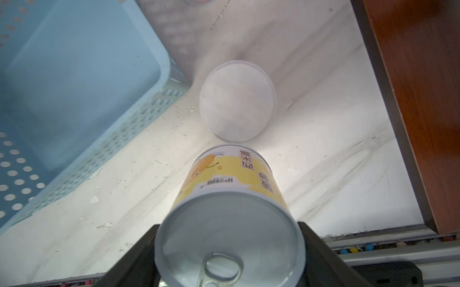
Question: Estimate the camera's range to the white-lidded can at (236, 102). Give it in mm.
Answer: Approx. 137 millimeters

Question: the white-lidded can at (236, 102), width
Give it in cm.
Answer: Approx. 6.4 centimeters

